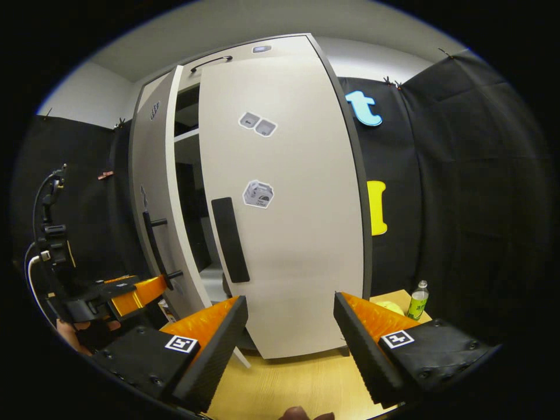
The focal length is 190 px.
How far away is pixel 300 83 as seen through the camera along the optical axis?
0.283 meters

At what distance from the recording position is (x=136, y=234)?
650 mm

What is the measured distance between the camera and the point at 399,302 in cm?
61.4

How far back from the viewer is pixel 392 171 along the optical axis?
89.7 cm

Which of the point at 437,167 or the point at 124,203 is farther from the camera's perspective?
the point at 437,167

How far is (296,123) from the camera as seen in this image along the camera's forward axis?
0.292 metres

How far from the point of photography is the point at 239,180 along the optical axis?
299 mm

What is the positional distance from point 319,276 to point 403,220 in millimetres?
885

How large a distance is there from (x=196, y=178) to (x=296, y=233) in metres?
0.525

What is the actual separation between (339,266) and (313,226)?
4.09 inches

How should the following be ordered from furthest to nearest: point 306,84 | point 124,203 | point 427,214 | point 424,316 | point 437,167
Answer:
point 427,214 > point 437,167 > point 124,203 > point 424,316 > point 306,84

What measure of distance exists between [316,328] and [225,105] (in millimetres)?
548

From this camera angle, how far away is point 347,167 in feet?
0.988

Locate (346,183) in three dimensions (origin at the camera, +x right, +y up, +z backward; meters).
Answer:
(0.114, 0.052, -0.304)

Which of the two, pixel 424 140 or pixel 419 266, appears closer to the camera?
pixel 424 140

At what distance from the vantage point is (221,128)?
29.0 centimetres

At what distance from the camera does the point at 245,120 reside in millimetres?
289

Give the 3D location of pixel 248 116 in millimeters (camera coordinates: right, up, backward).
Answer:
(-57, 187, -289)

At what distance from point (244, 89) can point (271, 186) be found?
0.225 metres

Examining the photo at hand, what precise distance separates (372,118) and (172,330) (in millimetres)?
1192

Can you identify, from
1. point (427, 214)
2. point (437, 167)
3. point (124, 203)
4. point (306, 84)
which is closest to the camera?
point (306, 84)

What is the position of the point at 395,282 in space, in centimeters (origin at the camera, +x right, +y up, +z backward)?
(74.7, -52.5, -96.0)

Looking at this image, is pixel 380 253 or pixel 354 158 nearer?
pixel 354 158
